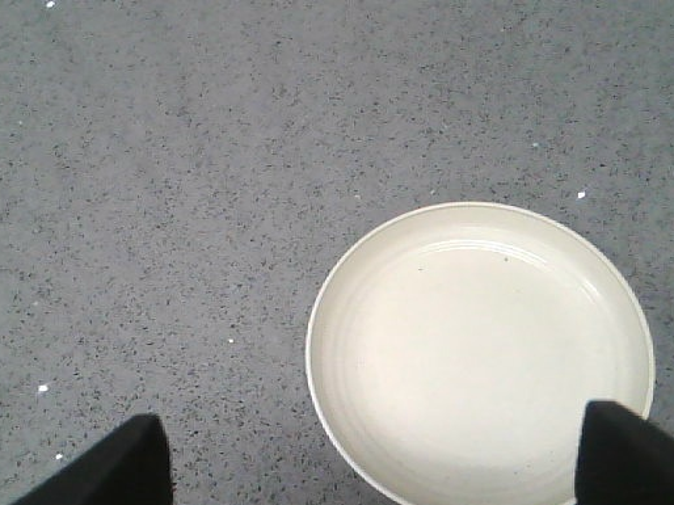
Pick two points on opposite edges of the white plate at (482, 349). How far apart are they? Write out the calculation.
Real size: about 19.2 cm
Endpoints: (372, 484), (577, 234)
Size in pixels = sqrt((577 - 372)^2 + (484 - 234)^2) = 323 px
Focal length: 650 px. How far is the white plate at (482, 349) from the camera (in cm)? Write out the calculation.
Distance = focal length * real size / size in pixels = 650 * 19.2 / 323 = 38.6 cm
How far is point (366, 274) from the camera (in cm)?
40.4
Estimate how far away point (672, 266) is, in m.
0.415
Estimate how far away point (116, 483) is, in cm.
9.7
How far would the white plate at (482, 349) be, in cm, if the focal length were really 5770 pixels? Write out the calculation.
Distance = focal length * real size / size in pixels = 5770 * 19.2 / 323 = 343.0 cm
